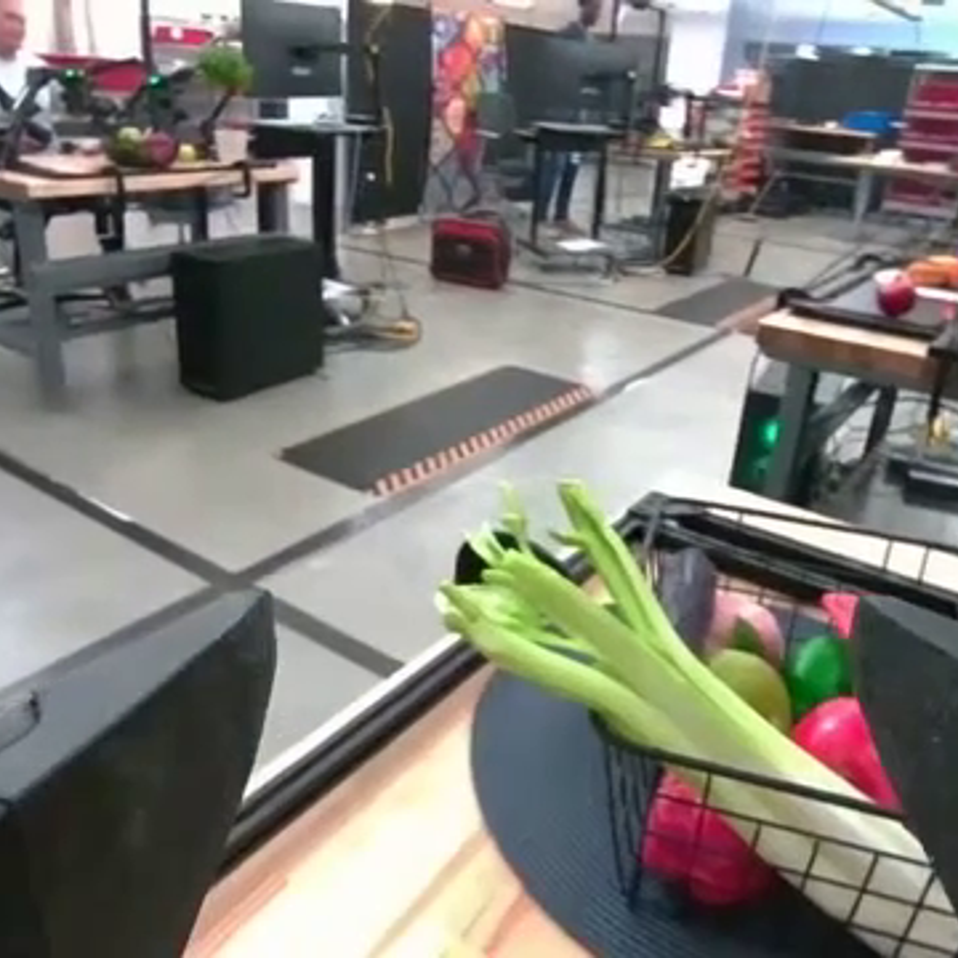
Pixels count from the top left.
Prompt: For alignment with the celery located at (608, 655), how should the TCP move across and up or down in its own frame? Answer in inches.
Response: 1.5 right, 6.0 down

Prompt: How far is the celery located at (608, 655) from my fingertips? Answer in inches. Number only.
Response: 11.5

